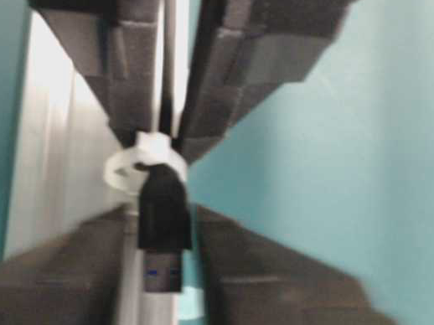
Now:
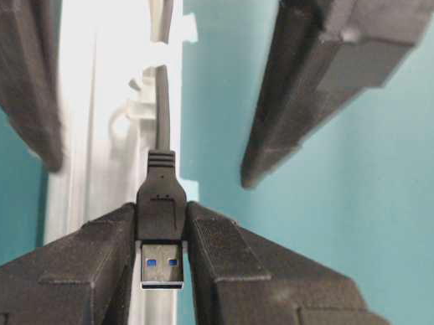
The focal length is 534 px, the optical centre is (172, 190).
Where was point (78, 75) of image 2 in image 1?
[48, 150]
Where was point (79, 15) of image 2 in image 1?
[51, 69]
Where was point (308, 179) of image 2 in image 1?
hidden
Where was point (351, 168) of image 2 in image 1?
[404, 272]
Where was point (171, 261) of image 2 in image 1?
moved
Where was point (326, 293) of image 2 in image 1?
on the gripper
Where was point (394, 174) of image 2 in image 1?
out of view
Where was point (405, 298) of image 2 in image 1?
out of view
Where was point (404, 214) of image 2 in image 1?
out of view
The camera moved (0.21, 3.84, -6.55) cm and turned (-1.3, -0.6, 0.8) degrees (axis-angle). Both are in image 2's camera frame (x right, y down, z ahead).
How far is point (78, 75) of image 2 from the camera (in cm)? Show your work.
Match in image 1: (48, 150)
Lens distortion: small
Without the rotation = (48, 150) rotated by (1.3, 0.6, -0.8) degrees = (53, 140)
Disparity in y = 140 − 75 = 65 px
Pixels from centre = 140 − 190 = -50 px
Depth = (focal length × move down − pixels from centre × move ahead) / disparity = (534 × 3.84 − (-50) × (-6.55)) / 65 = (2050.56 − 327.5) / 65 = 1723.06 / 65 = 26.5 cm
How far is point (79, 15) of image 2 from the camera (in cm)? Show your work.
Match in image 1: (51, 69)
Lens distortion: small
Without the rotation = (51, 69) rotated by (1.3, 0.6, -0.8) degrees = (54, 58)
Disparity in y = 58 − 15 = 43 px
Pixels from centre = 58 − 190 = -132 px
Depth = (focal length × move down − pixels from centre × move ahead) / disparity = (534 × 3.84 − (-132) × (-6.55)) / 43 = (2050.56 − 864.6) / 43 = 1185.96 / 43 = 27.6 cm
